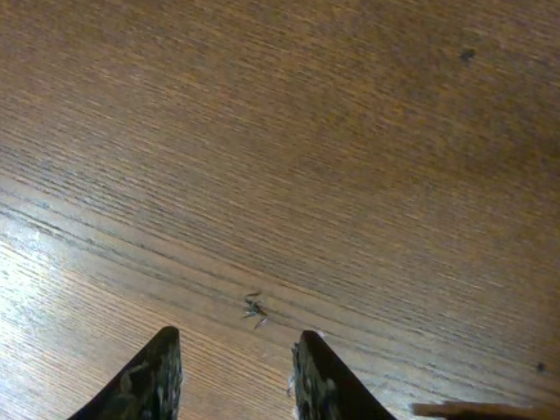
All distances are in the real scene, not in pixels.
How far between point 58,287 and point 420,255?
0.538ft

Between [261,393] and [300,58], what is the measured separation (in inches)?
5.74

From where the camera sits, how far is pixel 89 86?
6.62 inches

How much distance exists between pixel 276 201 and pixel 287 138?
0.026 metres

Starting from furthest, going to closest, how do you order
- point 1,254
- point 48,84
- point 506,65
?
1. point 1,254
2. point 48,84
3. point 506,65

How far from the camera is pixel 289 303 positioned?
0.179m

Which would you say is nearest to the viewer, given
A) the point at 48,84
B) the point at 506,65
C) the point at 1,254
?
the point at 506,65

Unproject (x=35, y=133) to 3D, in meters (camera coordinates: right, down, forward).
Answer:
(-0.108, -0.034, 0.176)

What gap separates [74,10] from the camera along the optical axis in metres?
0.161

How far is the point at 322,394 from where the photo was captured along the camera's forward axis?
73mm

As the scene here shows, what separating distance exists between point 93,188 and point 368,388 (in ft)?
0.486

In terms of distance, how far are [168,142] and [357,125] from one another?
0.249 ft

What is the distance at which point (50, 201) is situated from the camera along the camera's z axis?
183 millimetres

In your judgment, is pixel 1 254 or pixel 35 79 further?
pixel 1 254

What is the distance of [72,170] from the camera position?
0.584ft

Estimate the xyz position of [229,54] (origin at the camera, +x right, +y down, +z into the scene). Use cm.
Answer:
(-1.9, -6.0, 15.8)

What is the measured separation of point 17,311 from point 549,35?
0.830 ft

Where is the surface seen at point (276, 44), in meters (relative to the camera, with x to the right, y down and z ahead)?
(-0.002, -0.062, 0.155)

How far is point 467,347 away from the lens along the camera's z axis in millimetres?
174

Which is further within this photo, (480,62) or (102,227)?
(102,227)

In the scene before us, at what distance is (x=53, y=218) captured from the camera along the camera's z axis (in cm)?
18.5

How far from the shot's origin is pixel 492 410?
0.588ft
